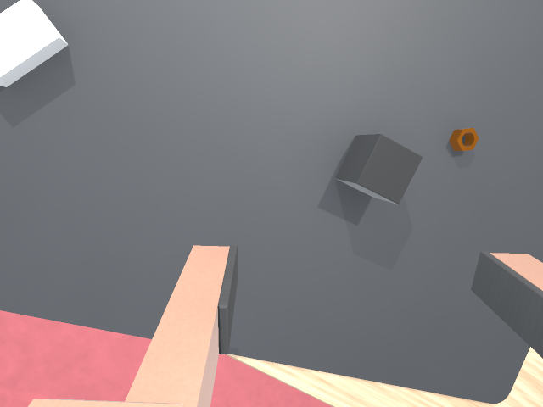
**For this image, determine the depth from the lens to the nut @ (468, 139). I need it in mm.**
I'd say 267 millimeters.

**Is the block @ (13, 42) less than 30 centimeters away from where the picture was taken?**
Yes.

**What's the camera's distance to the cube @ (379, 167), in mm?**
It's roughly 220 millimeters from the lens.

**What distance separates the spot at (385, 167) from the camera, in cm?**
I'd estimate 22.1 centimeters.

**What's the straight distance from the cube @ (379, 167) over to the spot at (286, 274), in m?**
0.102 meters or so.

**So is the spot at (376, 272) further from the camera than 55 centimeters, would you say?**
No.

